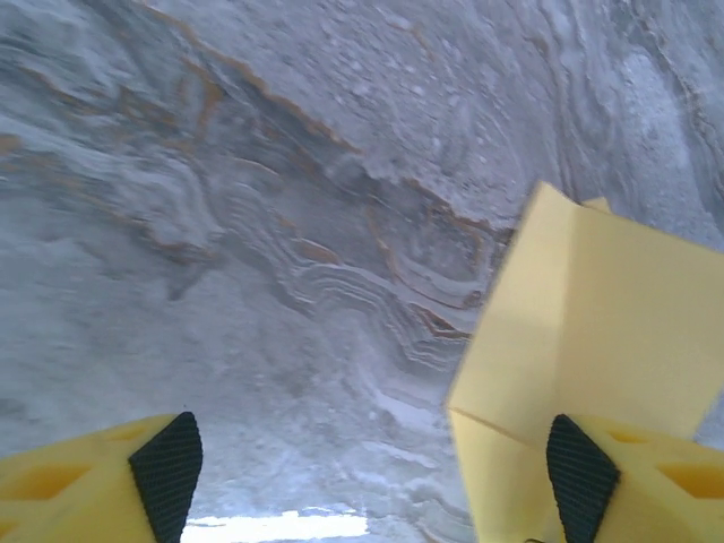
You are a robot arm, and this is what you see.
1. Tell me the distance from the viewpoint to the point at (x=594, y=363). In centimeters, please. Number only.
19.6
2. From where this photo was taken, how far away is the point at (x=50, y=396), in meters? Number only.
0.106
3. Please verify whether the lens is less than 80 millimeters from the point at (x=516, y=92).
No.
